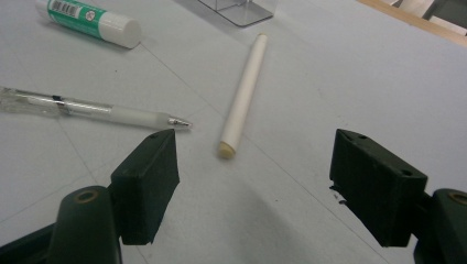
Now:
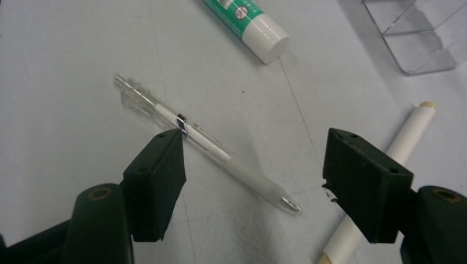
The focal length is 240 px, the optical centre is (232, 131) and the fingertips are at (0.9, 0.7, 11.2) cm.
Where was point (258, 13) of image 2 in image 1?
[103, 12]
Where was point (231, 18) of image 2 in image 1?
[84, 23]
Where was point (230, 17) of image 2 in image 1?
[83, 22]
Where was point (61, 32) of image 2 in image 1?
out of view
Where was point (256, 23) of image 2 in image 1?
[104, 18]
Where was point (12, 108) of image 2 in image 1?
out of view
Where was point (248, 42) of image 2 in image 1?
[106, 36]
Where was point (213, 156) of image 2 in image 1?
[97, 116]
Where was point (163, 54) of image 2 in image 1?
[29, 67]
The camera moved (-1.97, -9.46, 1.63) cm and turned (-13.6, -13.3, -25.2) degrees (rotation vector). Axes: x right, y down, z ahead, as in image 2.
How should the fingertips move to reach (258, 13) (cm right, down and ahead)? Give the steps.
Match in image 1: (103, 12)
Lens distortion: small
Without the rotation = (103, 12) rotated by (13.6, 13.3, 25.2) degrees = (230, -95)
Disparity in y = -95 - 13 = -108 px
Pixels from centre = -95 - 131 = -226 px
Depth = (focal length · move down - pixels from centre · move ahead) / disparity = (240 · (-9.46) - (-226) · 1.63) / (-108) = (-2270.4 - (-368.38)) / (-108) = -1902.02 / (-108) = 17.6 cm
Right of the camera = (x - centre x) · depth / focal length = (258 - 232) · 17.6 / 240 = 1.9 cm
Down from the camera = (y - centre y) · depth / focal length = (13 - 131) · 17.6 / 240 = -8.7 cm
Offset = (right, down, depth) - fingertips = (1.9, -8.7, 17.6) - (0.9, 0.7, 11.2) = (1.0, -9.4, 6.4) cm
Would closing now pinch that exact spot? no
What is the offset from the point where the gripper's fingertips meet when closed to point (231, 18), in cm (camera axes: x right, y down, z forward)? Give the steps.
Match in image 1: (84, 23)
Lens distortion: small
Without the rotation = (84, 23) rotated by (13.6, 13.3, 25.2) degrees = (207, -88)
Disparity in y = -88 - 18 = -106 px
Pixels from centre = -88 - 131 = -219 px
Depth = (focal length · move down - pixels from centre · move ahead) / disparity = (240 · (-9.46) - (-219) · 1.63) / (-106) = (-2270.4 - (-356.97)) / (-106) = -1913.43 / (-106) = 18.1 cm
Right of the camera = (x - centre x) · depth / focal length = (231 - 232) · 18.1 / 240 = -0.1 cm
Down from the camera = (y - centre y) · depth / focal length = (18 - 131) · 18.1 / 240 = -8.5 cm
Offset = (right, down, depth) - fingertips = (-0.1, -8.5, 18.1) - (0.9, 0.7, 11.2) = (-1.0, -9.2, 6.9) cm
Would closing now pinch that exact spot? no
